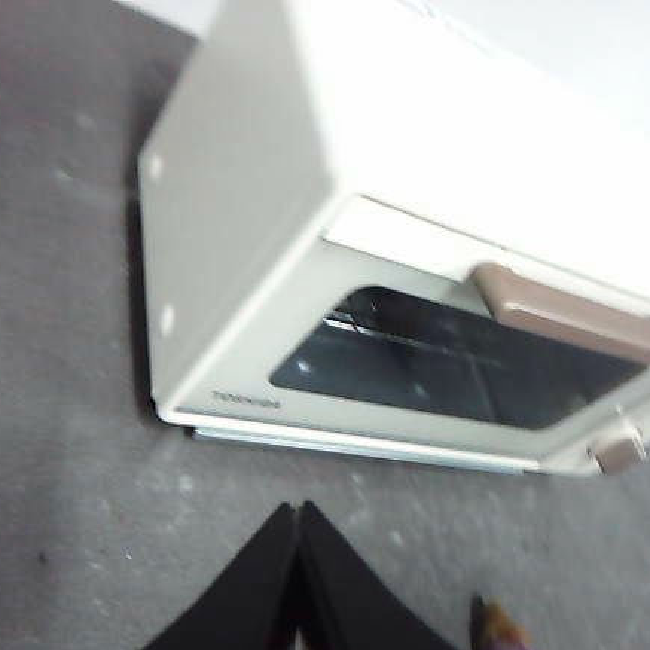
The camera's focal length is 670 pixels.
What is the two-direction offset between the gripper axis and the oven located at x=406, y=223 (mm)? -> right 40 / up 29
From the tips of the fingers, how far forward along the approach axis is the oven located at x=406, y=223 (mm)? Number only. -> 153
